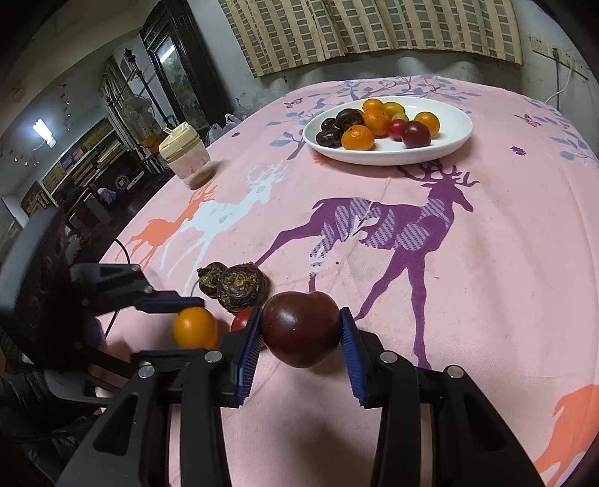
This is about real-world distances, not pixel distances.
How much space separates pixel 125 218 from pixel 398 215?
3.57m

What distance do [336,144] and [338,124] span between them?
0.101 feet

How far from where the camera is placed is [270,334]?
10.2 centimetres

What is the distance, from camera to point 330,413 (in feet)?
0.38

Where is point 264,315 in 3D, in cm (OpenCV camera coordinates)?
(-1.7, 2.9, 10.8)

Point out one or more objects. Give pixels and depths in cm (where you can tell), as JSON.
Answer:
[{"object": "white plate", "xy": [455, 140]}, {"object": "dark plum", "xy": [301, 329], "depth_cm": 9.8}]

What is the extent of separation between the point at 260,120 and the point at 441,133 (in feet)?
1.52

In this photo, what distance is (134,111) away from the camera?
150.1 cm

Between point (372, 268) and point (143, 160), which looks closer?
point (372, 268)

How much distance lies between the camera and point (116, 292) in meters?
0.14

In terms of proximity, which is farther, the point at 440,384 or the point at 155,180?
the point at 155,180

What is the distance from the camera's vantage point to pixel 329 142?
294 millimetres

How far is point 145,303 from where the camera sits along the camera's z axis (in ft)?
0.49

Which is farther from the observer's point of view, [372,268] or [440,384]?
[372,268]

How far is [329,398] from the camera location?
0.12 m

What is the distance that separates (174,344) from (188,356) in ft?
0.24

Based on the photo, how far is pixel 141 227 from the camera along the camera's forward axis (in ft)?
1.30

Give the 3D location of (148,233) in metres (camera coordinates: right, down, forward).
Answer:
(-0.293, -0.043, 0.372)
